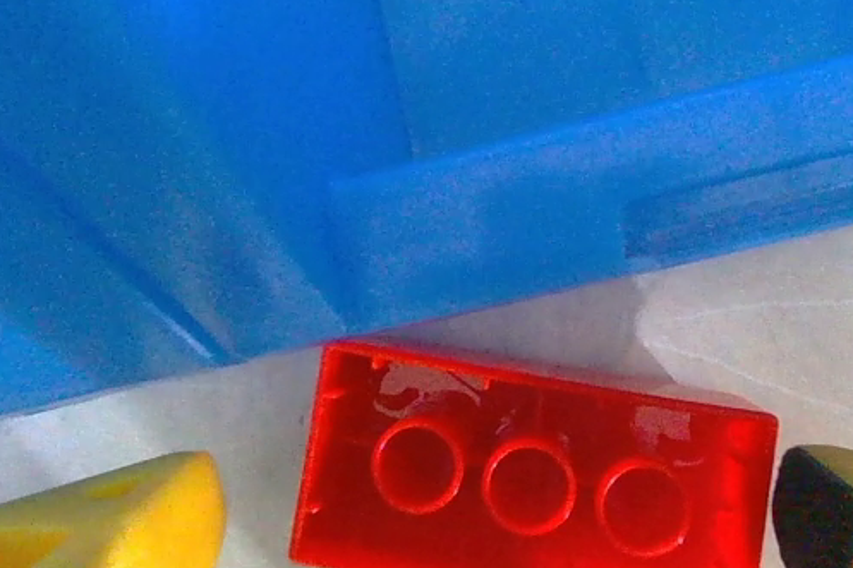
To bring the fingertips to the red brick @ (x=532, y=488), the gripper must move 0.005 metres right, 0.002 metres down and 0.002 metres forward.
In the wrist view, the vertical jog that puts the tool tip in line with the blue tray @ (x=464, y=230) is 0.045 metres up.
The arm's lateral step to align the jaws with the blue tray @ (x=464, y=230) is 0.004 metres left.
